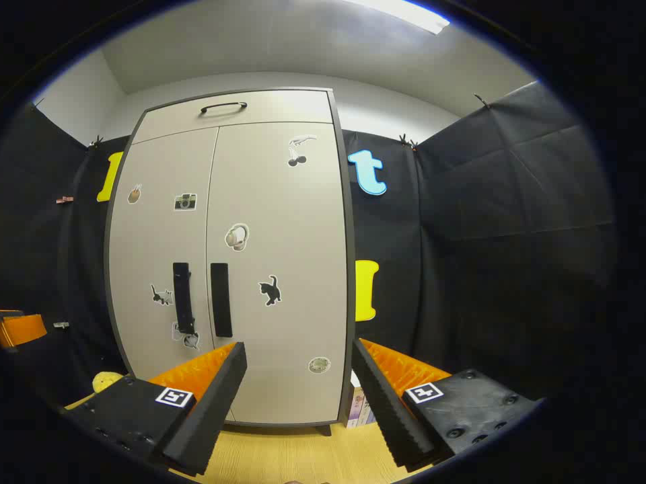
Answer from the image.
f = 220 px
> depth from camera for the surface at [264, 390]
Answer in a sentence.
The surface at [264, 390] sits 32.0 cm from the camera.
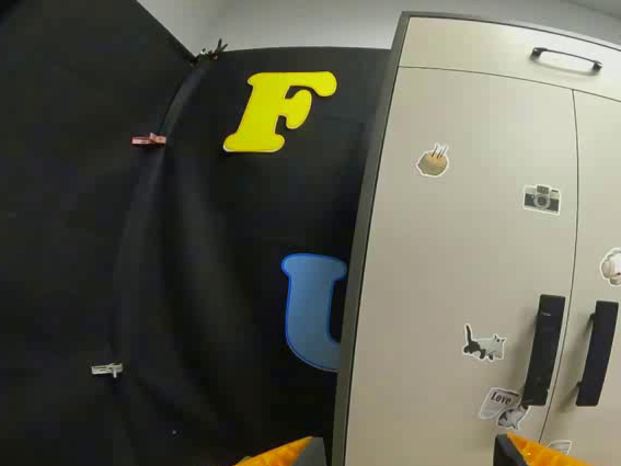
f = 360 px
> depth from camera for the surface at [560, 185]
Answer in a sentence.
The surface at [560, 185] sits 34.4 cm from the camera.
